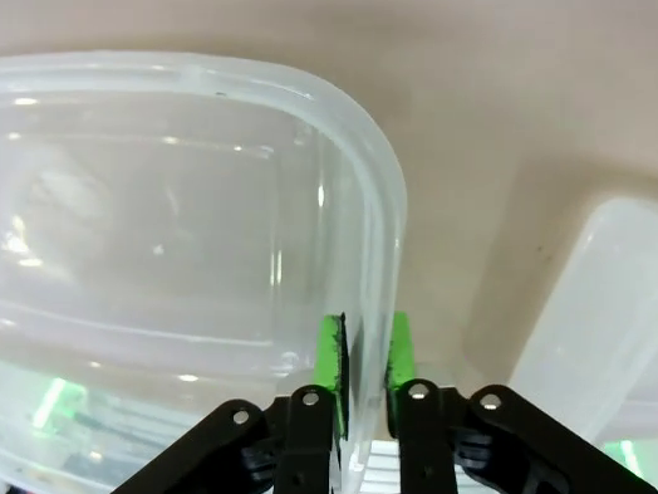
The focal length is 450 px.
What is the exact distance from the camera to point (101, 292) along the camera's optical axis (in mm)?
232

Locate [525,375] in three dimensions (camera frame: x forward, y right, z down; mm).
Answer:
(244, 115, 76)

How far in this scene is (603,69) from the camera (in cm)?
16.2

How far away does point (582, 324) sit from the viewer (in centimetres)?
22.5

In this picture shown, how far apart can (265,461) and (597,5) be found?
0.674 feet

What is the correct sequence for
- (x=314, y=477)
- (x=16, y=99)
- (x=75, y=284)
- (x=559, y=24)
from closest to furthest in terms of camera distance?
1. (x=314, y=477)
2. (x=559, y=24)
3. (x=16, y=99)
4. (x=75, y=284)

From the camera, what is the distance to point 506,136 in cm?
18.2

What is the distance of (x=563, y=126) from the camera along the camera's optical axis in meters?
0.177

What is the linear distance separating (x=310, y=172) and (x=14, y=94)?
0.159 m

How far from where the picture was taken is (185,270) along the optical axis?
0.223m

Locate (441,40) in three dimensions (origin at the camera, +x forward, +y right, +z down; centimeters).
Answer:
(16.6, 4.4, -8.2)

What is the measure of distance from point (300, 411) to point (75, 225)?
172mm

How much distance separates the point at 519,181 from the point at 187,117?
0.485ft

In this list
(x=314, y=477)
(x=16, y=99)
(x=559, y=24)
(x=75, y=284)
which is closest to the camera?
(x=314, y=477)

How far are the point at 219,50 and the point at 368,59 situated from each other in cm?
6.2

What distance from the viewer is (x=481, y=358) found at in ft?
0.786

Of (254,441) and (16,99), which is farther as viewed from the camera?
(16,99)

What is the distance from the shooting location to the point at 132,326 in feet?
0.782

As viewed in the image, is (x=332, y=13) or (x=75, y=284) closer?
(x=332, y=13)

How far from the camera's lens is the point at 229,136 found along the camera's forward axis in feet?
0.610

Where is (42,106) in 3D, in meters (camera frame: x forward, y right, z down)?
(0.183, -0.140, -0.067)

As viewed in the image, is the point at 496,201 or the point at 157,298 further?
the point at 157,298

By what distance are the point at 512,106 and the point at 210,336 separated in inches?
7.36
